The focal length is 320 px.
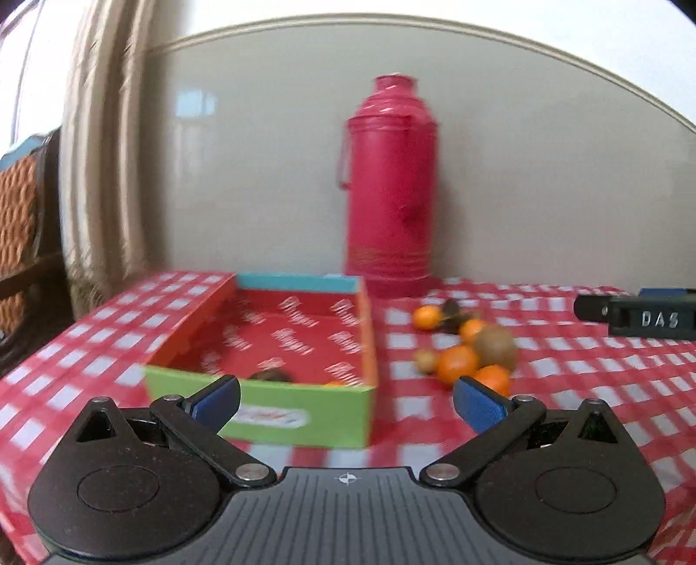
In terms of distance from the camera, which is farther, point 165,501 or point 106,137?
point 106,137

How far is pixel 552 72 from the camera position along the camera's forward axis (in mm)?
472

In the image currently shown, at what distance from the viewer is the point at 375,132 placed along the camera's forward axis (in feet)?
1.401

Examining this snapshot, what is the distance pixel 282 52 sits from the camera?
510mm

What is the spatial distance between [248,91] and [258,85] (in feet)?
0.077

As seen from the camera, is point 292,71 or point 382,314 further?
point 292,71

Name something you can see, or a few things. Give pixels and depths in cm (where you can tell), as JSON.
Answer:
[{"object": "open box", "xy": [305, 413], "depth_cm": 20.4}, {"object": "curtain", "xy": [100, 174], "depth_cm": 49.3}, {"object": "brown kiwi", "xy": [496, 348], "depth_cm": 28.0}, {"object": "wooden chair", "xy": [22, 226]}, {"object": "dark fruit", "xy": [272, 375]}]

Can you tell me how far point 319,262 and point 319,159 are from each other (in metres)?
0.208

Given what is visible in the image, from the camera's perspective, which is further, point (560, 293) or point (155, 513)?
point (560, 293)

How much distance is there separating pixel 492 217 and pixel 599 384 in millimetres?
415

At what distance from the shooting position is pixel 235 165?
59.6 cm

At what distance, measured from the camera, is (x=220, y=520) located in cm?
4.4

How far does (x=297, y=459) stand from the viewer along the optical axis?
0.682ft

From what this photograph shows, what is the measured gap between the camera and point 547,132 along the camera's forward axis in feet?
1.727

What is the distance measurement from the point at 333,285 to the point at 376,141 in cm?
21.9

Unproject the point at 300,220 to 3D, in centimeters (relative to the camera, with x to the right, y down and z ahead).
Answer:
(-9.4, -15.9, 62.8)

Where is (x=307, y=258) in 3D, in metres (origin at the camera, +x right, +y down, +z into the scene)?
(-0.082, -0.084, 0.652)

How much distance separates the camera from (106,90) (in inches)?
16.92
